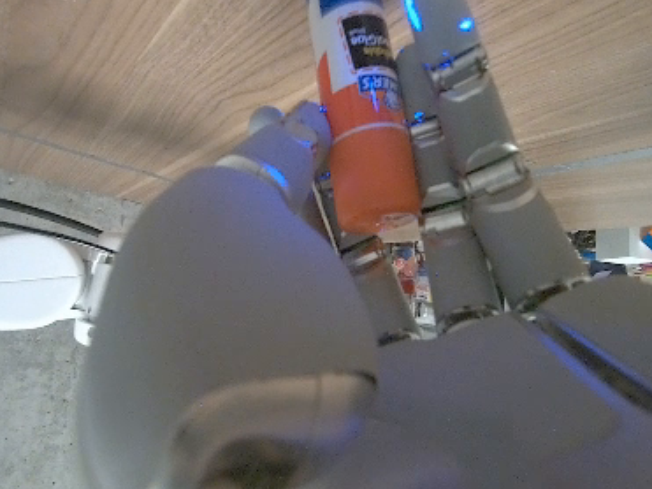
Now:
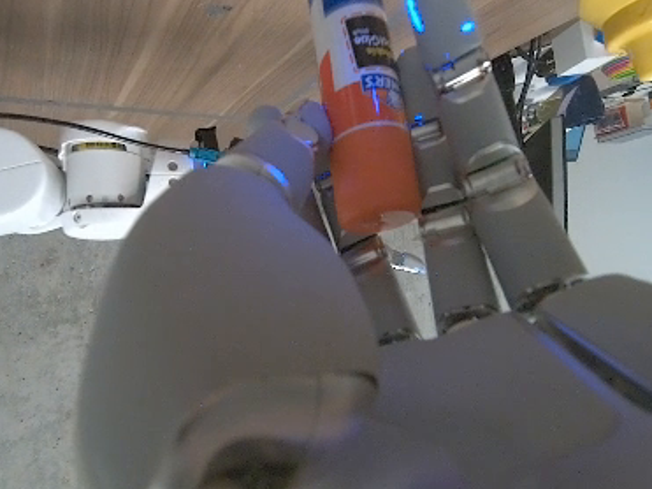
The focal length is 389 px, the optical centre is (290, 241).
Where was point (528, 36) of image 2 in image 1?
[581, 228]
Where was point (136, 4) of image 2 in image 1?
[210, 117]
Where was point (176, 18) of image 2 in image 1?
[245, 135]
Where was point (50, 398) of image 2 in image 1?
out of view
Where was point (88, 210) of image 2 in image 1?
hidden
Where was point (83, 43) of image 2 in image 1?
[145, 128]
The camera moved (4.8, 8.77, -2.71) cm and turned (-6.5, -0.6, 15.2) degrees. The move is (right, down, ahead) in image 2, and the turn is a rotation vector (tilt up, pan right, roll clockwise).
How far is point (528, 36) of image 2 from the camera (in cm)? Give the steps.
Match in image 1: (581, 228)
Lens distortion: small, but non-square pixels can throw off triangulation
Depth ≈ 57.6 cm
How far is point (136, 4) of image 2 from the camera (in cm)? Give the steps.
Match in image 1: (210, 117)
Lens distortion: small, but non-square pixels can throw off triangulation
Depth ≈ 37.9 cm
